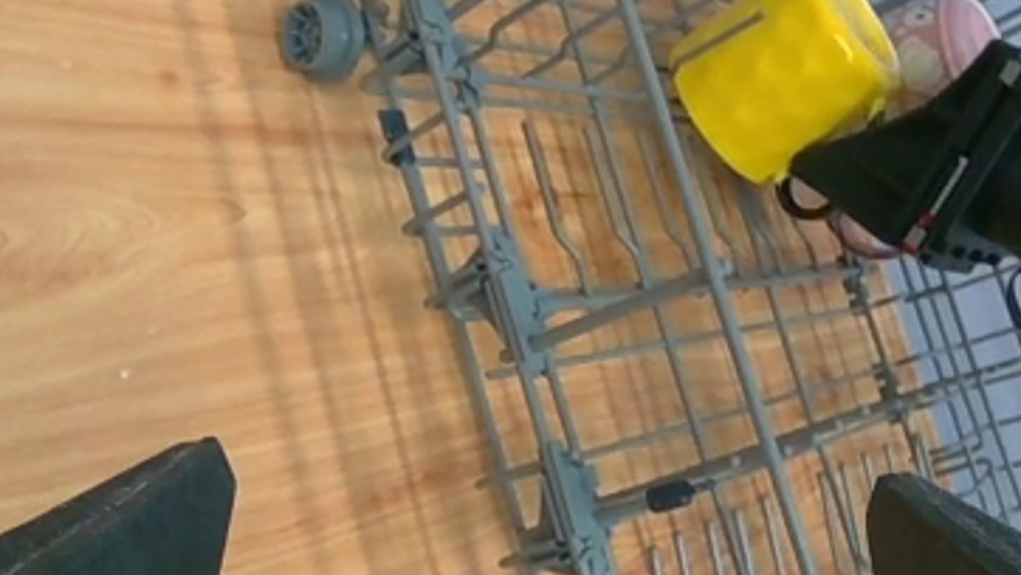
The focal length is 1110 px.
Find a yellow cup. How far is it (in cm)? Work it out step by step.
Location: (788, 71)
Edges: (698, 131), (874, 13)
Apparent span = √((874 − 698)² + (131 − 13)²) = 212 px
True span ≈ 10.3 cm
Depth = focal length × true span / apparent span = 1110 × 10.3 / 212 = 53.9 cm
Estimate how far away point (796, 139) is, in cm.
54.8
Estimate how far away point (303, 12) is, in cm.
42.7
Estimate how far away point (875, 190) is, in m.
0.520
